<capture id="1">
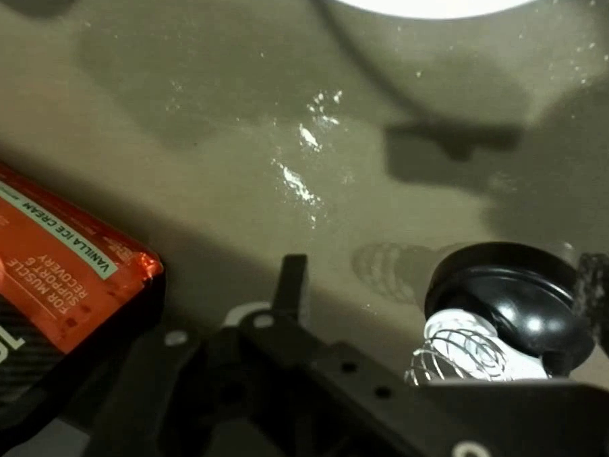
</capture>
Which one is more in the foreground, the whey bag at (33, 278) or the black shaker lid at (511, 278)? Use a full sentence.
Of the two, the whey bag at (33, 278) and the black shaker lid at (511, 278), the one nearest the camera is the black shaker lid.
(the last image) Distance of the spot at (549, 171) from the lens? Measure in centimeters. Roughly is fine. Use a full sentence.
The camera sees the spot at (549, 171) at a depth of 22 cm.
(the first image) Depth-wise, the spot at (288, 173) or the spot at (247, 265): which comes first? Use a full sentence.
Of the two, the spot at (288, 173) and the spot at (247, 265), the one nearest the camera is the spot at (288, 173).
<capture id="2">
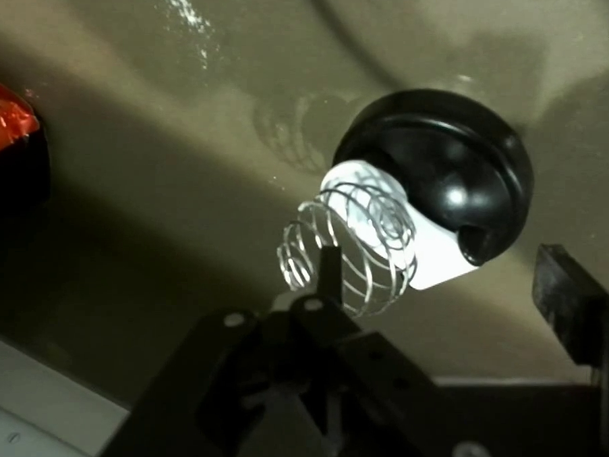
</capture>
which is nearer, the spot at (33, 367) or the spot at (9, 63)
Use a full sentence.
From the camera's viewpoint, the closer of the spot at (33, 367) and the spot at (9, 63) is the spot at (9, 63).
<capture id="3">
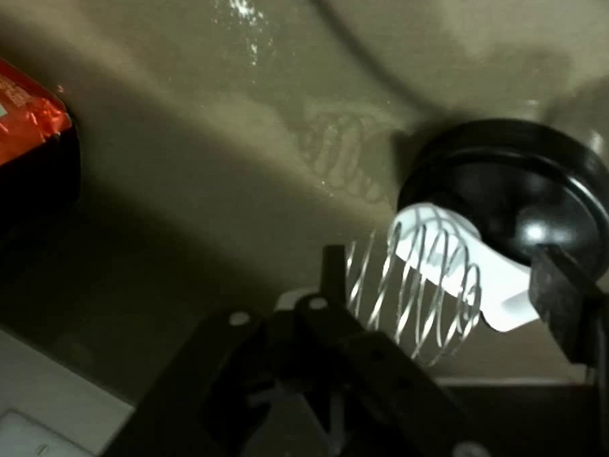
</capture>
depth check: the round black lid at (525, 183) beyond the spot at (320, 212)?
no
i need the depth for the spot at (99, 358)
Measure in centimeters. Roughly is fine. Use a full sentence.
The spot at (99, 358) is at a depth of 39 cm.
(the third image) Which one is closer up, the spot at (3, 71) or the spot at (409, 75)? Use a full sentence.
Depth-wise, of the spot at (3, 71) and the spot at (409, 75), the nearer is the spot at (409, 75).
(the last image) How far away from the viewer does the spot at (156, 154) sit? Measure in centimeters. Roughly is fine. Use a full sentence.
The spot at (156, 154) is at a depth of 33 cm.
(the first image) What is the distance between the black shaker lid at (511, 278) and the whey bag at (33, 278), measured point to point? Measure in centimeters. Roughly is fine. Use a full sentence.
The actual distance between the black shaker lid at (511, 278) and the whey bag at (33, 278) is close to 32 cm.
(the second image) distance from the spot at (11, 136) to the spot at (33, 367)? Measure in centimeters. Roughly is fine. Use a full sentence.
The distance from the spot at (11, 136) to the spot at (33, 367) is 17 cm.
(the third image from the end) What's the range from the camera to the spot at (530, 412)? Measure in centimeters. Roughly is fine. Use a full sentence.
The spot at (530, 412) sits 9 cm from the camera.
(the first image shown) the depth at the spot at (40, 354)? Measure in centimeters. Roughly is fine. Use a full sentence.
The spot at (40, 354) is at a depth of 35 cm.
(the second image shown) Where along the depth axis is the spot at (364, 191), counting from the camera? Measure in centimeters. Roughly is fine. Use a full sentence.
The depth of the spot at (364, 191) is 21 cm.
